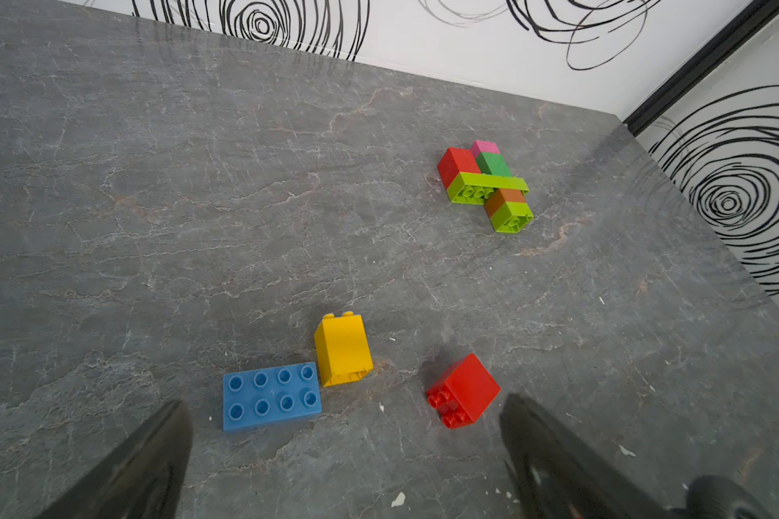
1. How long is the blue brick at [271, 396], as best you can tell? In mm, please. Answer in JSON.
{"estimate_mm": 63}
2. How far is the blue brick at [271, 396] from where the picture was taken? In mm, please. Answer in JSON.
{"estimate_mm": 227}
